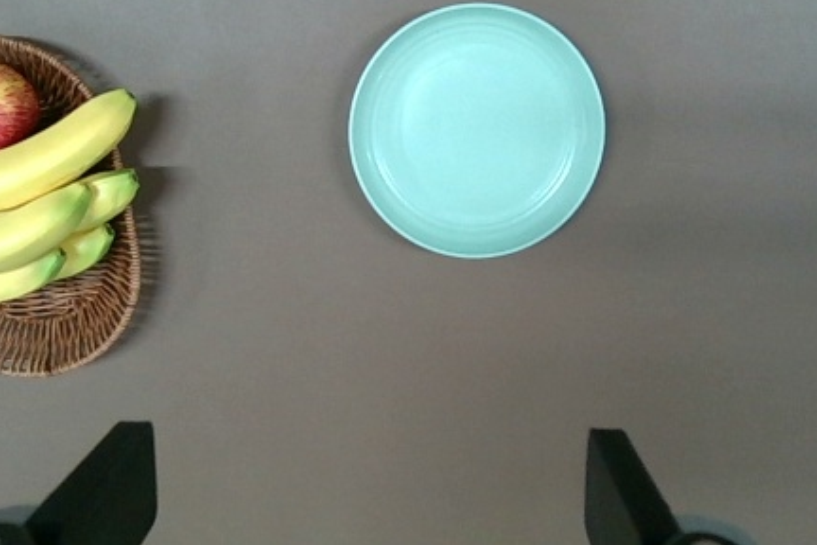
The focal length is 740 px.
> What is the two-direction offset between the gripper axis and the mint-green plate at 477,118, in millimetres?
Right 57 mm / up 85 mm.
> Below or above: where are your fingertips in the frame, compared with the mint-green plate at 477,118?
Below.
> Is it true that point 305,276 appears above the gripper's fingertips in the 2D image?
Yes.
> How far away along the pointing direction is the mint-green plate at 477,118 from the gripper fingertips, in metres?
0.431 m.
